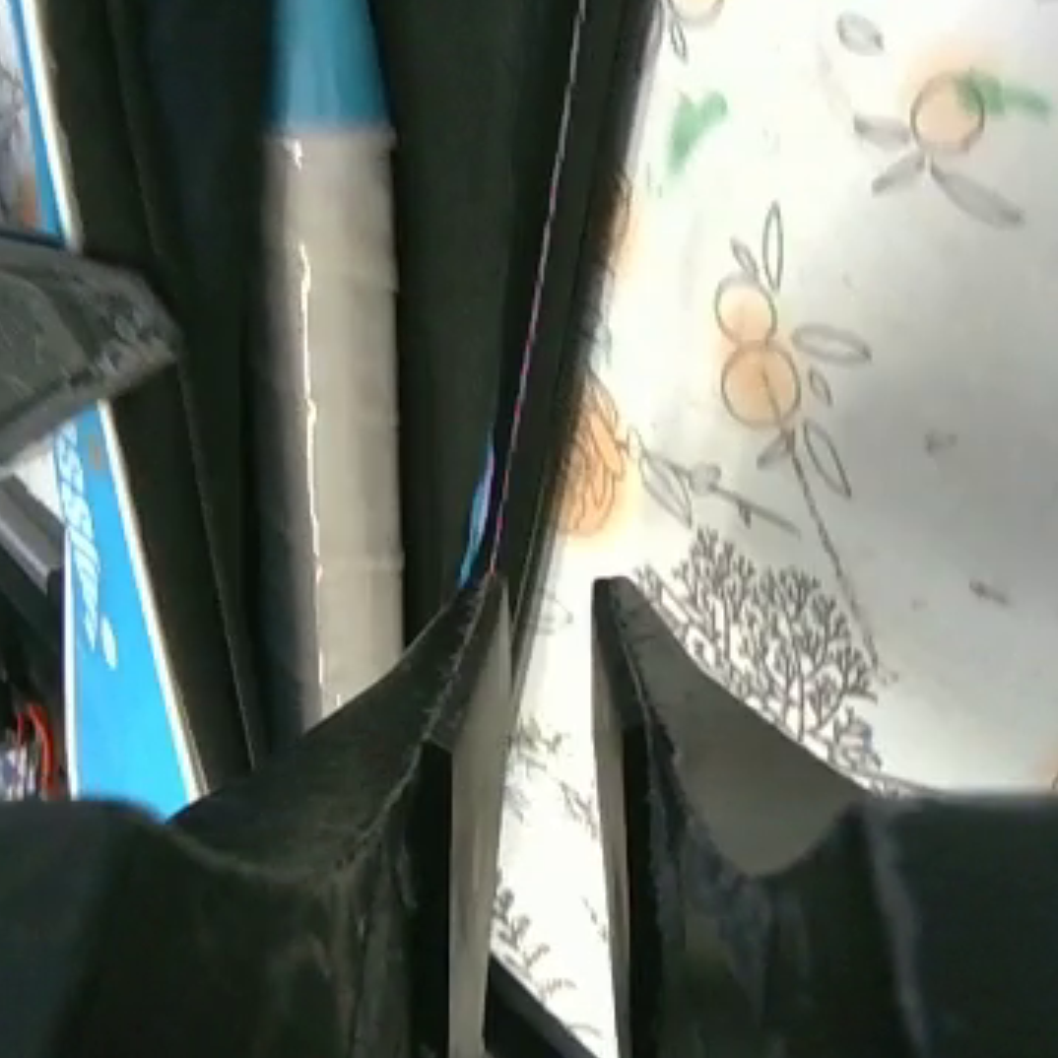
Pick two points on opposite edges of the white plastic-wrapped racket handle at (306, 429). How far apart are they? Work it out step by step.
True span ≈ 2.1 cm
Edge pixels: (255, 431), (397, 427)
Span in the image = √((397 − 255)² + (431 − 427)²) = 142 px
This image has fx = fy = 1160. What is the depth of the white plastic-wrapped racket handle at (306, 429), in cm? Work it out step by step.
Depth = focal length × true span / span in the image = 1160 × 2.1 / 142 = 17.2 cm
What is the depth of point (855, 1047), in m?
0.033
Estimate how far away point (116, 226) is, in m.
0.153
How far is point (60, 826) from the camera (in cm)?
3.4
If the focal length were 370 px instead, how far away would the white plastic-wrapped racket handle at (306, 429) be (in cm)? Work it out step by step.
Depth = focal length × true span / span in the image = 370 × 2.1 / 142 = 5.5 cm
